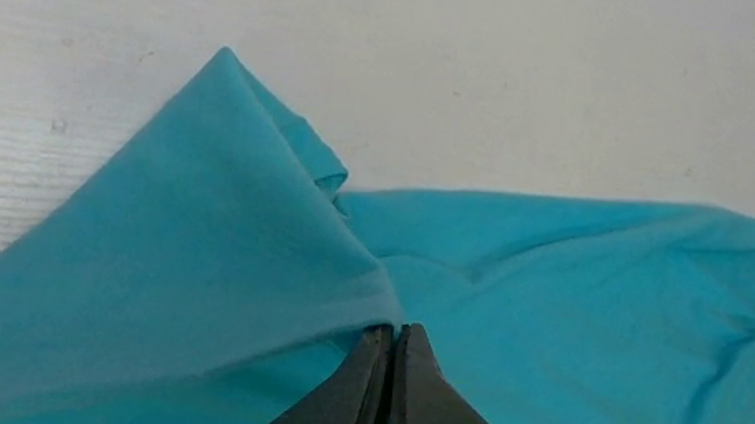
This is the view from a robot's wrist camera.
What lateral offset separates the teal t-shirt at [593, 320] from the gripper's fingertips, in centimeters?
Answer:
8.7 cm right to line up with the teal t-shirt at [593, 320].
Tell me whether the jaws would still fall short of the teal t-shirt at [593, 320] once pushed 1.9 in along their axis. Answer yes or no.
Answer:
Yes.
